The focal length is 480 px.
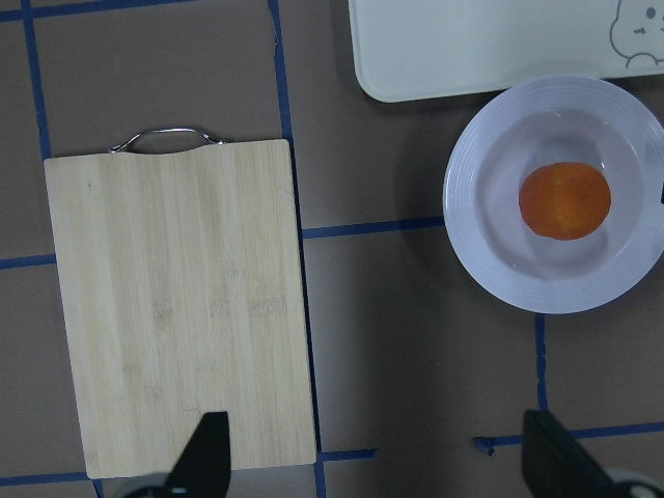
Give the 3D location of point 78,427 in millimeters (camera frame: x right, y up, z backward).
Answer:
(-272, -188, -509)

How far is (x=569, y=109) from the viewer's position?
17.64 inches

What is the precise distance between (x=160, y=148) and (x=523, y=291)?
381 mm

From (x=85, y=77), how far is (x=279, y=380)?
35.8 cm

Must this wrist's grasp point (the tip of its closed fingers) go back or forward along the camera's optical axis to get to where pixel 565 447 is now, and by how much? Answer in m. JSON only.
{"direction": "back", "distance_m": 0.039}

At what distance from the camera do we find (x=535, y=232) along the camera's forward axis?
0.449 m

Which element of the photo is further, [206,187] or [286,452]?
[286,452]

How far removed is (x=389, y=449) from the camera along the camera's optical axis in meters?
0.511

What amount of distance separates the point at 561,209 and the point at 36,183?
19.70 inches

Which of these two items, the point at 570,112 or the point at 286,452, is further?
the point at 286,452

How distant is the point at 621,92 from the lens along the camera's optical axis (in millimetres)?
439

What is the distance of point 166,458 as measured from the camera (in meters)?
0.501

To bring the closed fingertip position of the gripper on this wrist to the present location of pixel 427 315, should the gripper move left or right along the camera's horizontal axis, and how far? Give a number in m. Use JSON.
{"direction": "right", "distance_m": 0.084}

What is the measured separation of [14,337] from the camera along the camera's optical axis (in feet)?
1.641

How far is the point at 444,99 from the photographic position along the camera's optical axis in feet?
1.553

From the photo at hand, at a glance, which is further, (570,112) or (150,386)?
(150,386)

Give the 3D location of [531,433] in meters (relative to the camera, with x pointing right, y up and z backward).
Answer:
(0.057, -0.053, -0.140)

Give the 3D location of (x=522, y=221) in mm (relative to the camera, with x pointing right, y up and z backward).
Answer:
(187, 29, -481)

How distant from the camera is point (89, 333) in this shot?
1.597 feet

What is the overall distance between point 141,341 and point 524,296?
1.252 feet

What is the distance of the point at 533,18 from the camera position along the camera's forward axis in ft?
1.518

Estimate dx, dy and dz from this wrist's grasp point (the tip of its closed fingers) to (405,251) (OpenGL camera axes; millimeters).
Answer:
(59, 57, -329)

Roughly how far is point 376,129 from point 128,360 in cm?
34.2

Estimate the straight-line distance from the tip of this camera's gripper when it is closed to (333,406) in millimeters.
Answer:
362

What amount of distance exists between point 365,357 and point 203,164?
254 millimetres
